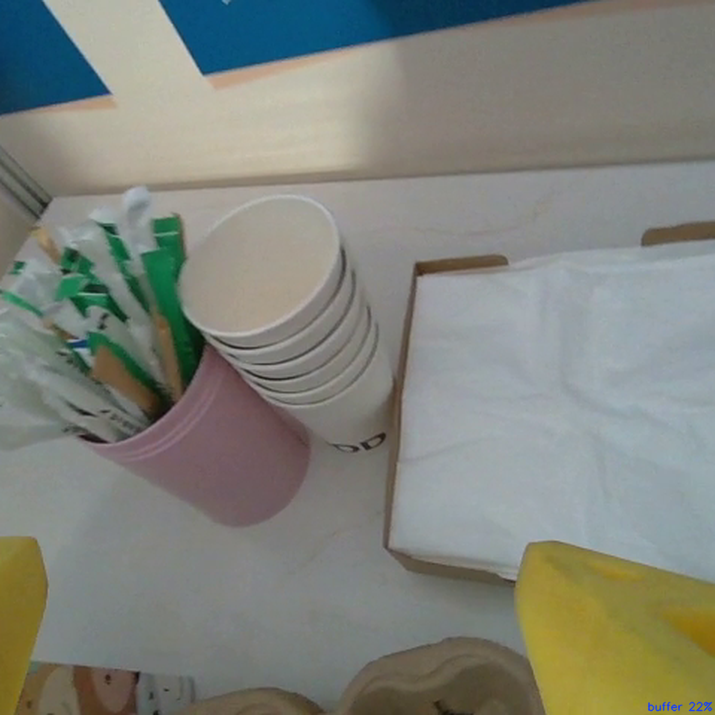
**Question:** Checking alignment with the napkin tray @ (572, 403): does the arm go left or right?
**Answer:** Right.

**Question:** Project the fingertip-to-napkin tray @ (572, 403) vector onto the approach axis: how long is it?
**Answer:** Approx. 22.5 centimeters.

